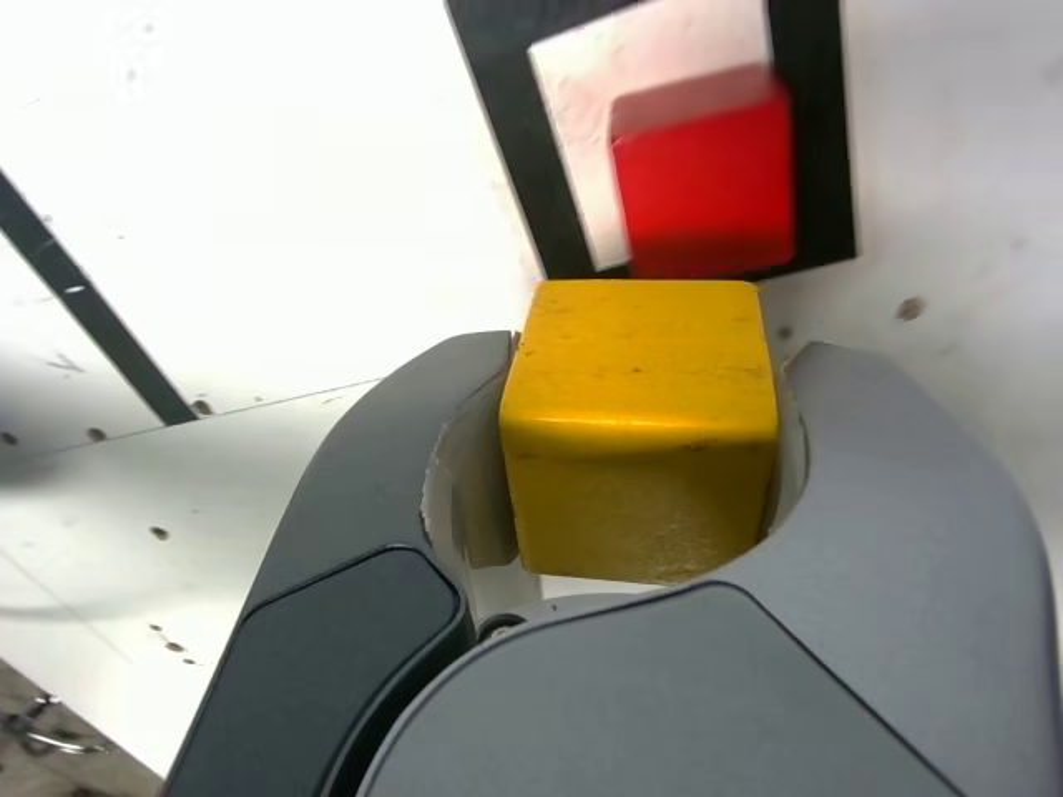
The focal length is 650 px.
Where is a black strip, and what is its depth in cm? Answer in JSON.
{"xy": [27, 233], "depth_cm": 23.8}
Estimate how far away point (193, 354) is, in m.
0.262
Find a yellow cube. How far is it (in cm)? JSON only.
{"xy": [640, 419], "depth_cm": 9.4}
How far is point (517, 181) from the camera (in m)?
0.202
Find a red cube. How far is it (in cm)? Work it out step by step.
Location: (703, 166)
Edges: (620, 192), (792, 163)
Apparent size = sqrt((792 - 620)^2 + (192 - 163)^2) = 174 px
Actual size: about 4.0 cm
Depth = focal length * actual size / apparent size = 650 * 4.0 / 174 = 14.9 cm
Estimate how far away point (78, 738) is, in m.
2.240
